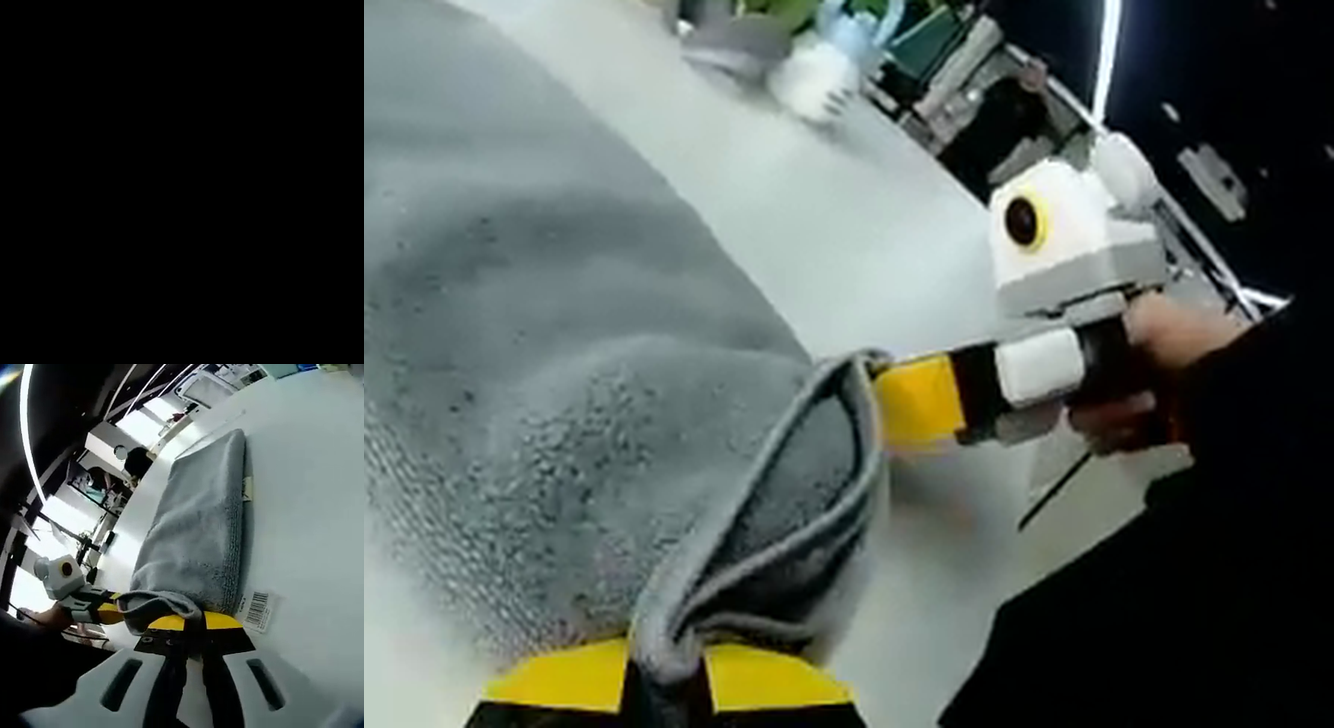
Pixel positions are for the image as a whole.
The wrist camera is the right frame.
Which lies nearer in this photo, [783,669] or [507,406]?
[783,669]

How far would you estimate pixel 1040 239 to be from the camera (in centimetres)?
27.5

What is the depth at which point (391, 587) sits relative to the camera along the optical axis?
0.288ft

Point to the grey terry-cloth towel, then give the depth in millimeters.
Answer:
(484, 337), 122 millimeters

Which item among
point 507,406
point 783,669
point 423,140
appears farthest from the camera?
point 423,140

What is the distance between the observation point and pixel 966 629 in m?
0.226

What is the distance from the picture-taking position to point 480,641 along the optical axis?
0.311 feet

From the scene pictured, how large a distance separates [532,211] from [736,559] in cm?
11.3

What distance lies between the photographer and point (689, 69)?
546 millimetres

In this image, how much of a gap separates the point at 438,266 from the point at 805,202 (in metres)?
0.356

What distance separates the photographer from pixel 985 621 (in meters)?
0.239

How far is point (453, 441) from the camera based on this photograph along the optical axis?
106 millimetres

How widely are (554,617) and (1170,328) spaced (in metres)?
0.264

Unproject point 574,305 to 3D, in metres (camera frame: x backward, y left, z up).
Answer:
(-0.149, 0.070, 0.015)

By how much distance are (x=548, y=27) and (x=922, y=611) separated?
1.471ft

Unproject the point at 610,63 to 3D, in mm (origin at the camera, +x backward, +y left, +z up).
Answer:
(-399, 165, 225)

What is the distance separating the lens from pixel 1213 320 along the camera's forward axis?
10.34 inches

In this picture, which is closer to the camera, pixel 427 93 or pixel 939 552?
pixel 427 93
